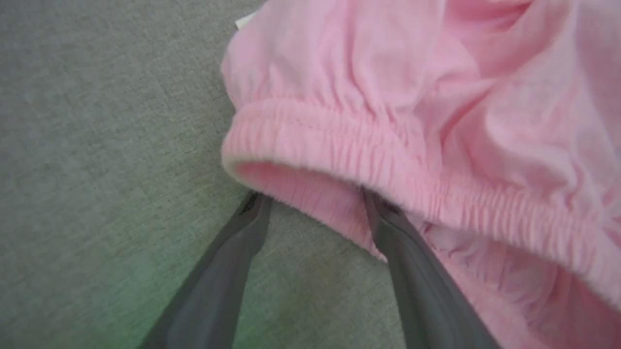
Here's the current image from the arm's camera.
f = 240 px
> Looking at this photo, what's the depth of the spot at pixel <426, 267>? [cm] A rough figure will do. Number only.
6
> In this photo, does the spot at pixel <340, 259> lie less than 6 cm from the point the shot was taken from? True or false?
False
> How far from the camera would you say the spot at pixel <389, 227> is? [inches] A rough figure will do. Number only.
3
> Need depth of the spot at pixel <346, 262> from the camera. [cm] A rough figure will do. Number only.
12
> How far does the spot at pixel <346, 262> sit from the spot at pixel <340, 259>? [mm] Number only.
4
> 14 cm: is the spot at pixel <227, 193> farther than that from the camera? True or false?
False
